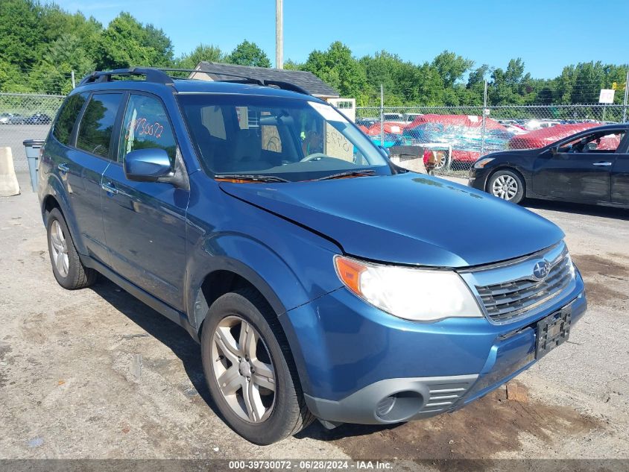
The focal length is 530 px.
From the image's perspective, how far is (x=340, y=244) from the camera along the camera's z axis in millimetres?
2299

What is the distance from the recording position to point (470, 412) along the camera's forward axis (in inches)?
122

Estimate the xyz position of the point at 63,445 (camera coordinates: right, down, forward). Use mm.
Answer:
(-1299, 1084, 2761)

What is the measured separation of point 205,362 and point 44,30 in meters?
89.8

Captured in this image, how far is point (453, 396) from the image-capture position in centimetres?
228

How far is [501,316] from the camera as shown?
235 cm

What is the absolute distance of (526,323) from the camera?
242 centimetres

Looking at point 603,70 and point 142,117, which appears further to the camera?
point 603,70

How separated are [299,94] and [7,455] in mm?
3026

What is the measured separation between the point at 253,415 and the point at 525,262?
60.5 inches

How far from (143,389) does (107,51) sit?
264 feet

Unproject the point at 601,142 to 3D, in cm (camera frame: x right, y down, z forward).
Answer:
(669, -219, 1242)

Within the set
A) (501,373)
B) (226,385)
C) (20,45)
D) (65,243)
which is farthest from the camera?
(20,45)

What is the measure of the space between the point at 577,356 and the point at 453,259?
2.19 metres

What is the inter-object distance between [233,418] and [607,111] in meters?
37.1

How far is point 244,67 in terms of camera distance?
15.7 m

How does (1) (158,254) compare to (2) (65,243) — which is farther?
(2) (65,243)

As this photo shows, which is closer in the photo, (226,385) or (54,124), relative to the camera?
(226,385)

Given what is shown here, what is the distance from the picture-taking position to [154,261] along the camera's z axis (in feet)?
10.9

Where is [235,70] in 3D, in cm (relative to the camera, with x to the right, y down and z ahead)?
(-222, -466, 1502)

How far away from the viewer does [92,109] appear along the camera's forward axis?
4.40 meters

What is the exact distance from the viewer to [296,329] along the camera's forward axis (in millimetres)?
2281

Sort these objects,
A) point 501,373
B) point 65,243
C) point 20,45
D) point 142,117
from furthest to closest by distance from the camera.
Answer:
point 20,45 → point 65,243 → point 142,117 → point 501,373
